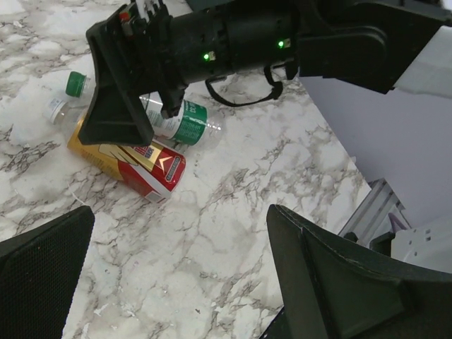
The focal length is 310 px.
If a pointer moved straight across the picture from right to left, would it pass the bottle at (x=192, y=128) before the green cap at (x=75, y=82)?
Yes
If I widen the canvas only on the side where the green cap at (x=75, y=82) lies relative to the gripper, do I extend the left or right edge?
Left
